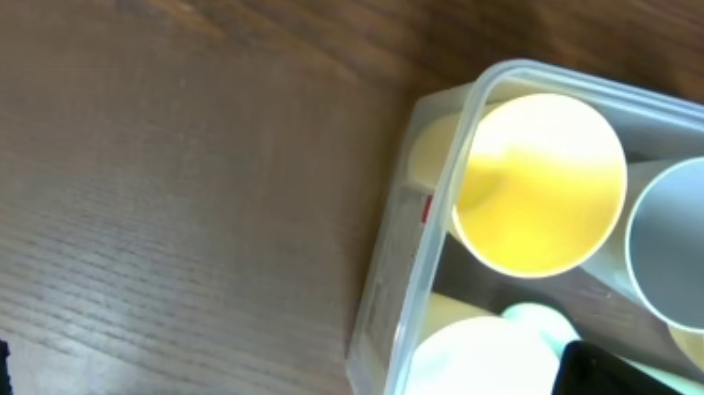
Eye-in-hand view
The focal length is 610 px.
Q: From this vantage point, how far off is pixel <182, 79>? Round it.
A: 30 cm.
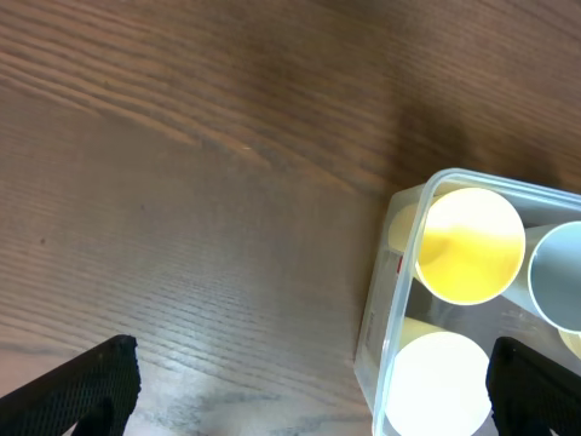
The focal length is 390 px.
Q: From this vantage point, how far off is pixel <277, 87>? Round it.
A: 32 cm.
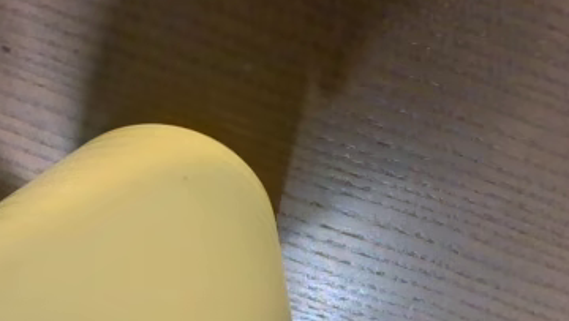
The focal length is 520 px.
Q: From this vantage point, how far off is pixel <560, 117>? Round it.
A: 12 cm.
